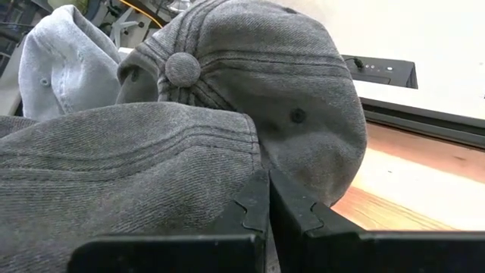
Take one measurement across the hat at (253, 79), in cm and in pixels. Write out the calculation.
Real size ≈ 12.7 cm
Edges: (157, 32), (365, 134)
Size in the image = sqrt((365 - 157)^2 + (134 - 32)^2) = 232 px
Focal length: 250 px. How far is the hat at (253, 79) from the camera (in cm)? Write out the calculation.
Distance = focal length * real size / size in the image = 250 * 12.7 / 232 = 13.7 cm
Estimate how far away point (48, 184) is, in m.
0.099
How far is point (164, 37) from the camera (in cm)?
13.5
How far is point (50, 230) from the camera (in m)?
0.094
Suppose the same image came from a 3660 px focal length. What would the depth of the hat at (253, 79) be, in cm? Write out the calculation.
Distance = focal length * real size / size in the image = 3660 * 12.7 / 232 = 200.4 cm
